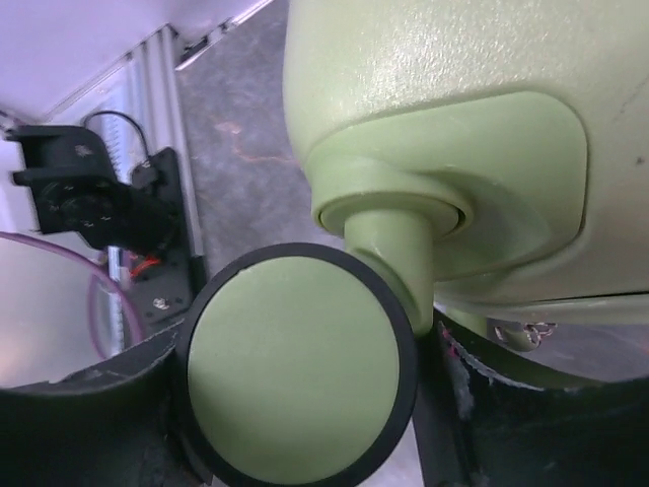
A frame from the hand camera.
how far away is the surface at (x=205, y=406) from the camera in this shot
Report lengths in centimeters. Roughly is fine.
Answer: About 9 centimeters.
What's the depth of the surface at (x=69, y=209) in this frame, in centimeters? Roughly is fine.
Answer: About 31 centimeters.
How far does the surface at (x=69, y=209) sit from the surface at (x=356, y=346), in centimeters? Roughly is fine.
Answer: About 31 centimeters.
For this image, is the surface at (x=202, y=202) less than 22 centimeters away from the camera? Reply YES or NO.
Answer: NO.
Estimate the camera's range to the surface at (x=597, y=220). Report lengths in centimeters. Roughly is fine.
Answer: About 10 centimeters.
Work out how far the surface at (x=484, y=273) is from the camera's viewpoint. Report lengths in centimeters. Roughly is fine.
Answer: About 13 centimeters.
How far from the surface at (x=202, y=202) is the surface at (x=484, y=273), in centimeters? Roughly is fine.
Answer: About 36 centimeters.
What's the straight distance from the surface at (x=385, y=423) over to the surface at (x=205, y=406), in centimeters? Roughly is fine.
Answer: About 4 centimeters.
